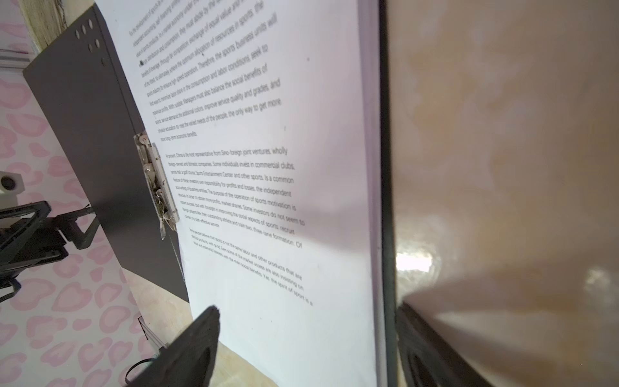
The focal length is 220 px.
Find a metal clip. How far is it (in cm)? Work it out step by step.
Position in the image: (147, 149)
Edge pixels: (143, 132), (170, 228)
Apparent size = sqrt((170 - 143)^2 + (228 - 132)^2) = 100 px
True size ≈ 8.7 cm
Depth = focal length * true size / apparent size = 220 * 8.7 / 100 = 19.1 cm
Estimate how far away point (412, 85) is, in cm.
6.3
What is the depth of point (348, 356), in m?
0.115
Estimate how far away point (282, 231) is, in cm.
11.4
